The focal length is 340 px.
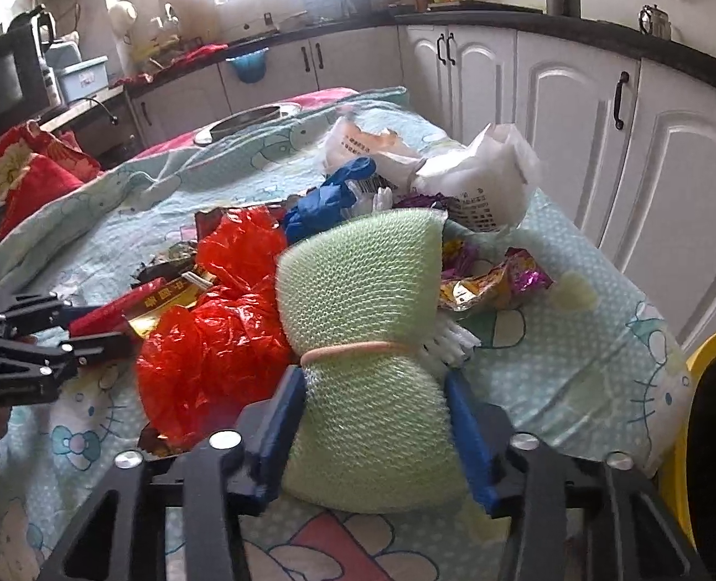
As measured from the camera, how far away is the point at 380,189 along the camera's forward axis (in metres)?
0.213

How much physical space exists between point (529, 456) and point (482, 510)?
66mm

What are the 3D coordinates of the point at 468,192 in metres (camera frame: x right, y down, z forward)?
(0.065, -0.058, 0.186)

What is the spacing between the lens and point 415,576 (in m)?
0.095

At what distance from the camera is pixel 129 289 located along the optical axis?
245mm

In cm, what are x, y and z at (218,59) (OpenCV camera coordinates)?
(-61.7, -99.4, 112.6)

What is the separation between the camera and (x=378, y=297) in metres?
0.126

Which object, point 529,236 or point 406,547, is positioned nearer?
point 406,547

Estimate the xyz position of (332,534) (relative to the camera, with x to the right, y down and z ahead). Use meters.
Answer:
(-0.011, 0.097, 0.110)

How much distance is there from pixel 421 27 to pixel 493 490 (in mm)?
1516

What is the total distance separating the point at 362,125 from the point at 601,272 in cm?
34.7

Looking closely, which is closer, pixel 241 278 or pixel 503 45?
pixel 241 278

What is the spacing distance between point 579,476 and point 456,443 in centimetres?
3.9

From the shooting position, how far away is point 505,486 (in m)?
0.062

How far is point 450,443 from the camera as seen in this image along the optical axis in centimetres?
9.7

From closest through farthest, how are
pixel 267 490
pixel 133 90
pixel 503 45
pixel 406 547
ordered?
pixel 267 490
pixel 406 547
pixel 503 45
pixel 133 90

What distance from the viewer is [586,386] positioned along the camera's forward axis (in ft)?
0.443

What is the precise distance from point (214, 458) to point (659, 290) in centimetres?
80.3

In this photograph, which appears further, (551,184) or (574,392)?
(551,184)

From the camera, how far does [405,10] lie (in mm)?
1321

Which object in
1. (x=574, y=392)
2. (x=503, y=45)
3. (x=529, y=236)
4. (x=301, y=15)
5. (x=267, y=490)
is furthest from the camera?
(x=301, y=15)

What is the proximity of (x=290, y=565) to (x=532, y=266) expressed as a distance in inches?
7.55

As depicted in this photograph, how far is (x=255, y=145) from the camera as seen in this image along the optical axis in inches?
14.81
